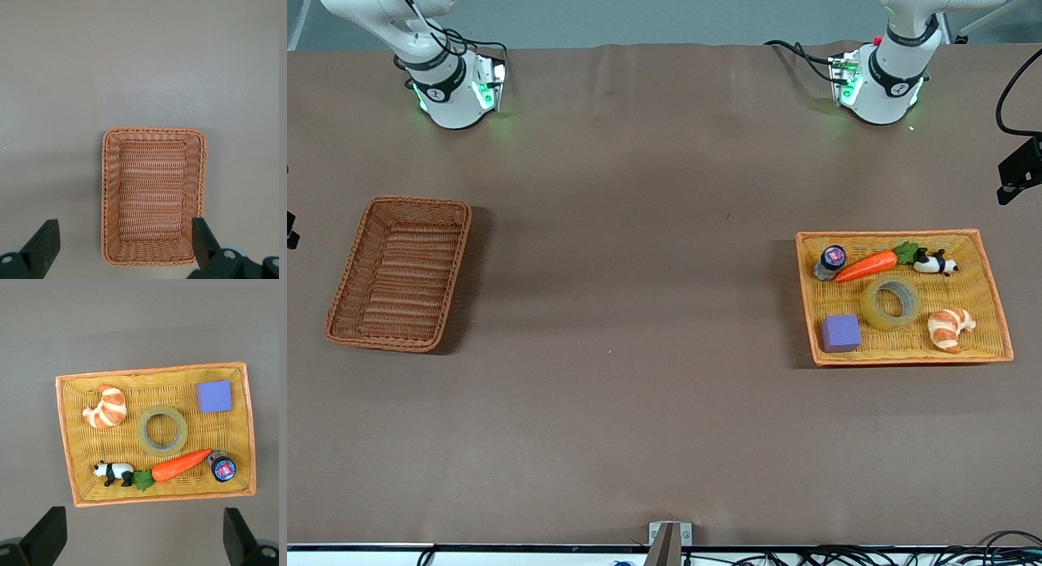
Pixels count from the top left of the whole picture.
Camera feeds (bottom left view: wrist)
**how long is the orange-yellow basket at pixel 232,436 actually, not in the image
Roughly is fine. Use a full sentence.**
Based on the photo, the length of the orange-yellow basket at pixel 232,436 is estimated at 0.40 m.

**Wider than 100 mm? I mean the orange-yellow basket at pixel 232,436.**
Yes

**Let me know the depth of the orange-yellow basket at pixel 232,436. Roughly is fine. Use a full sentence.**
In camera coordinates, the orange-yellow basket at pixel 232,436 has a depth of 0.60 m.

